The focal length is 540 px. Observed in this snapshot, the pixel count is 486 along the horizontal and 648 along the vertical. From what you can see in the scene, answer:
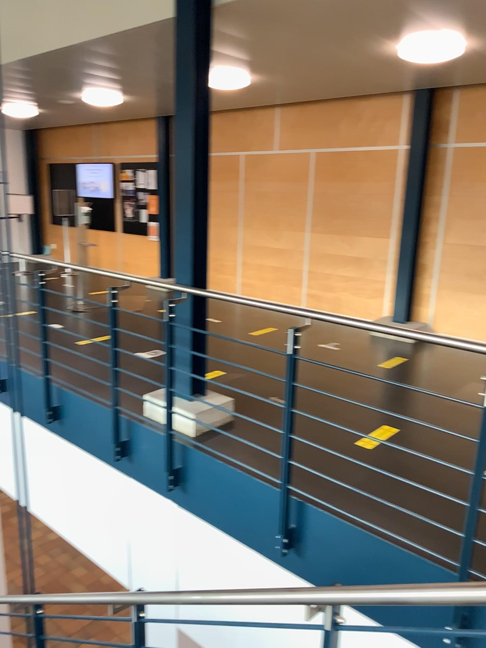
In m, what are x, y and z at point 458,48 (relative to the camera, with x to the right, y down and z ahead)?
(1.50, -1.86, 3.73)

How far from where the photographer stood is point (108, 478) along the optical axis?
3.95 metres

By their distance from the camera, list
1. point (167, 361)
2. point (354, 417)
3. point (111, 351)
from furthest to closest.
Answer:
point (354, 417) → point (111, 351) → point (167, 361)

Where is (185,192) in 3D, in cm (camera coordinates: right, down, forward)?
(-36, -78, 337)

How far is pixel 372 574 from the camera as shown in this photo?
2498mm

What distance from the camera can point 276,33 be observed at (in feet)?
11.7

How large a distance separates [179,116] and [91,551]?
133 inches

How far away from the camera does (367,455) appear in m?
3.11

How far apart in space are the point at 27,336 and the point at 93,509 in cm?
200

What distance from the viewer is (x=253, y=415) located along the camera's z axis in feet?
12.0

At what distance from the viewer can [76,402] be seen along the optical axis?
4.03 metres

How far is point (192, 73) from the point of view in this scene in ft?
10.7

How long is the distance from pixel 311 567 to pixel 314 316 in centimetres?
128

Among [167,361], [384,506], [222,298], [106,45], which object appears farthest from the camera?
[106,45]

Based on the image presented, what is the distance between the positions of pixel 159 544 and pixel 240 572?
2.33 feet

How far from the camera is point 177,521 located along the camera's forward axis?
3.46 meters

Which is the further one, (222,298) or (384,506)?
(222,298)

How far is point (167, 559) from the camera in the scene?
11.8 ft

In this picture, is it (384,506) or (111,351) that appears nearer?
(384,506)

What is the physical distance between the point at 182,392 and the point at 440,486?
1.61 m

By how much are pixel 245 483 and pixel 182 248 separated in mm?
1489

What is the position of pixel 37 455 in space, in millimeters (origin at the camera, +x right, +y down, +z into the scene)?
(-1689, 1149, 4449)
